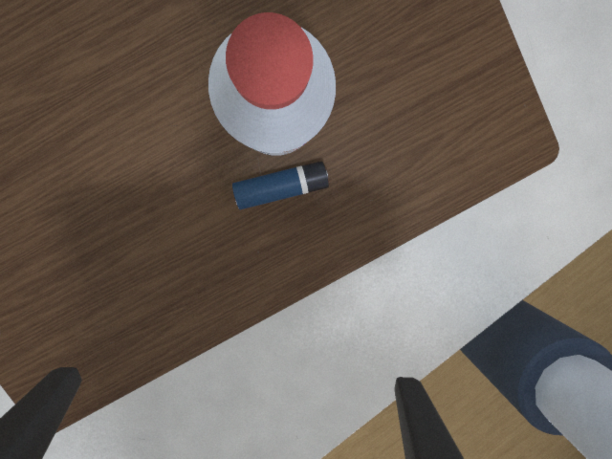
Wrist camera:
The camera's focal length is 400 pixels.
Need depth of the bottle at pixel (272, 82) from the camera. Somewhere near 13.9 centimeters.
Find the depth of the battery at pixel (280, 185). Estimated at 29.6 centimeters.
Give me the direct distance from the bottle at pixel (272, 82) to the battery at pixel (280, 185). I'd say 15.8 centimeters.
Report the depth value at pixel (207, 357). About 33.8 centimeters.
